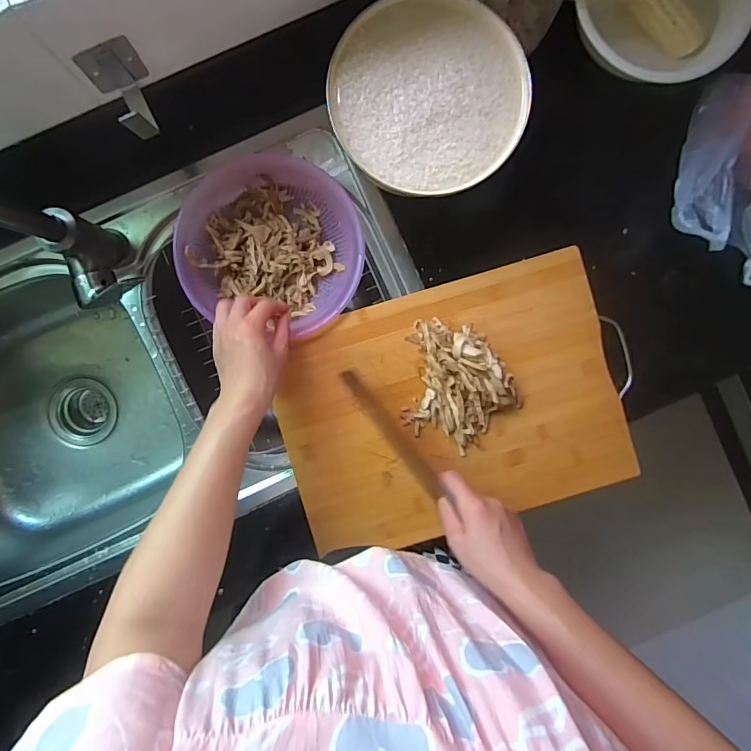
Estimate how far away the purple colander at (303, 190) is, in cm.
55.8
